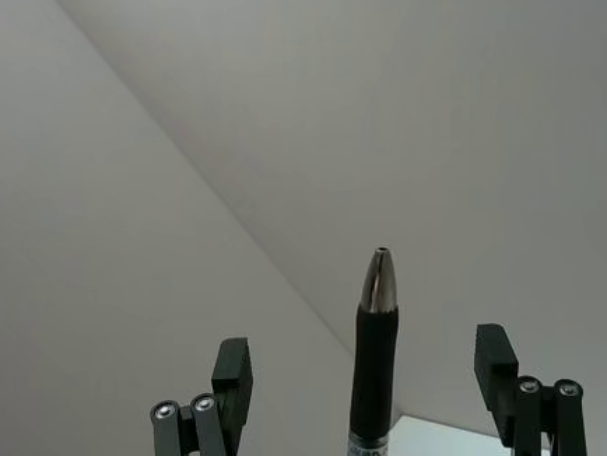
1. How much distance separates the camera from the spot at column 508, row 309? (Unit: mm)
462
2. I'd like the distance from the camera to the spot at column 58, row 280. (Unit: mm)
809
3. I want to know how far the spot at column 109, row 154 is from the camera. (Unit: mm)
880
